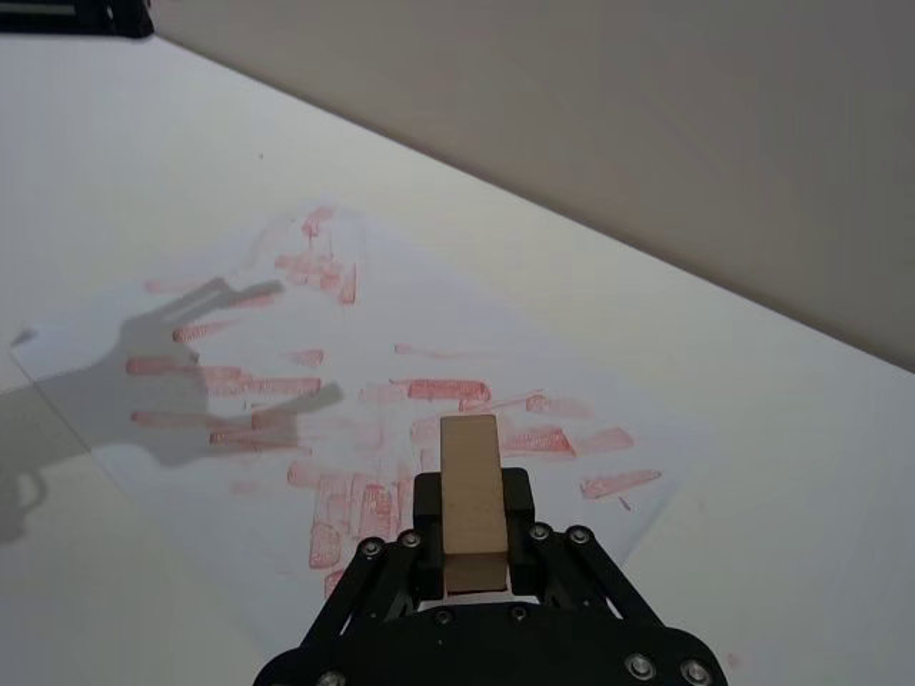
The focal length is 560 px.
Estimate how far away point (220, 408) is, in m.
0.274
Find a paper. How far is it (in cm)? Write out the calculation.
Location: (265, 403)
Endpoints: (198, 559), (491, 297)
Size in pixels = sqrt((491 - 198)^2 + (559 - 297)^2) = 393 px
Real size ≈ 20.7 cm
Depth = focal length * real size / size in pixels = 560 * 20.7 / 393 = 29.5 cm
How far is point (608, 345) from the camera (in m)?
0.332
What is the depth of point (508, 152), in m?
0.427
